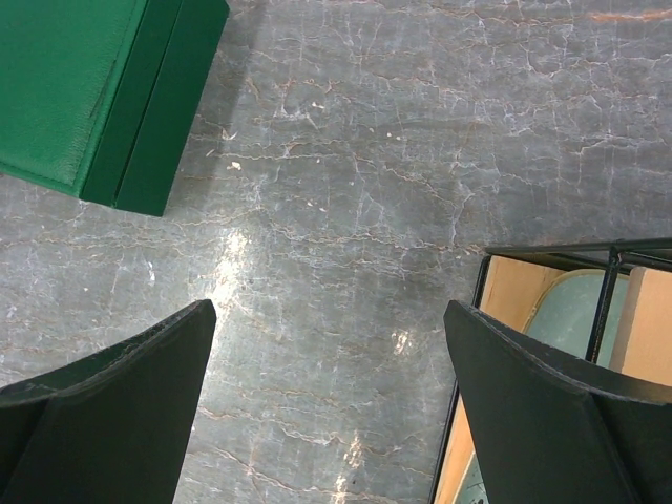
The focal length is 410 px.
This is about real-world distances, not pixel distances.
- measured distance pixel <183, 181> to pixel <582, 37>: 31 cm
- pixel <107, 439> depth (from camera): 8 cm
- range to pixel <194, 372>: 13 cm
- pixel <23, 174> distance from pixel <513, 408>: 28 cm
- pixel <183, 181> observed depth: 32 cm
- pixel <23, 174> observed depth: 24 cm
